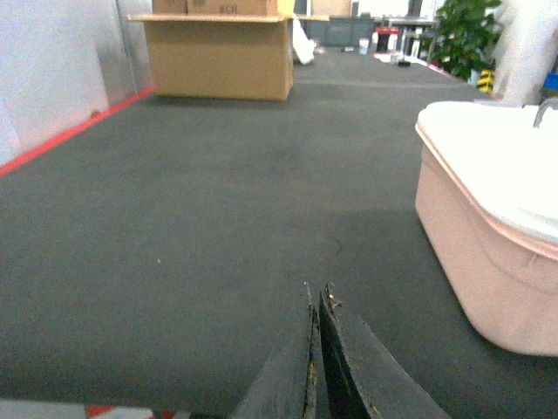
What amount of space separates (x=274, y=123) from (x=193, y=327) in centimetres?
71.1

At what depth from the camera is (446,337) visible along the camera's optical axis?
35.3 centimetres

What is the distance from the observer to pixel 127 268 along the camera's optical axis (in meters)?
0.44

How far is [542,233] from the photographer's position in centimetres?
23.9

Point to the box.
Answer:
(220,59)

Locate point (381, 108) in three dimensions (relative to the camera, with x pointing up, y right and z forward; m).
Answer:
(0.352, 0.303, 1.131)

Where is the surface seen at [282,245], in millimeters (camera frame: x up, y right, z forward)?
(-38, -6, 480)

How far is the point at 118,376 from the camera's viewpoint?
0.32 meters

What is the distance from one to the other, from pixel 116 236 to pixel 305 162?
0.39 meters

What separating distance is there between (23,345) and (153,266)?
0.486 feet

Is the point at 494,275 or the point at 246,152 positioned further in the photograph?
the point at 246,152

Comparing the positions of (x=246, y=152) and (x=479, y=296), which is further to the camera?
(x=246, y=152)

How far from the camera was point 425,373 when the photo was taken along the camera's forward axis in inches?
12.72

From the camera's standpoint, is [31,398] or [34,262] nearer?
[31,398]

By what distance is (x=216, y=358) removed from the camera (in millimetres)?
335

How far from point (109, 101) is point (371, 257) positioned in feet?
3.37

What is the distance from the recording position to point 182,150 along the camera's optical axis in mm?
787

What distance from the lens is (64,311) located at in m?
0.38
